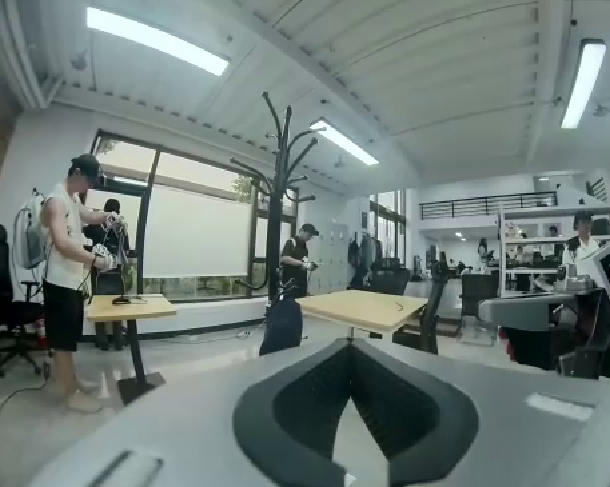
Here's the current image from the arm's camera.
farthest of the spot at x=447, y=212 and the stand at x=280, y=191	The spot at x=447, y=212
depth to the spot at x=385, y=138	2.3m
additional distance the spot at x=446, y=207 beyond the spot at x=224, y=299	0.8m
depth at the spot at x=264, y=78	1.7m
